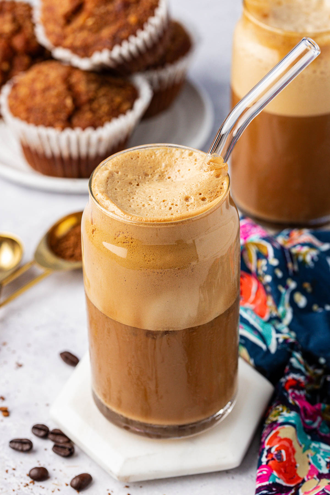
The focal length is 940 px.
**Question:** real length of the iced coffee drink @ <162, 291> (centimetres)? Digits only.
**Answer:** 12.4

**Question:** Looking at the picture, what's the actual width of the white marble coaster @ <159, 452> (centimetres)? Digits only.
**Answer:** 9.0

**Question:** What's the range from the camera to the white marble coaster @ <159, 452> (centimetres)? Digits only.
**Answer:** 44.2

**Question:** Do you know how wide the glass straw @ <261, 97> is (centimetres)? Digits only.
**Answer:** 0.9

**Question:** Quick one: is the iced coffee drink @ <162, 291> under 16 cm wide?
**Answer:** Yep.

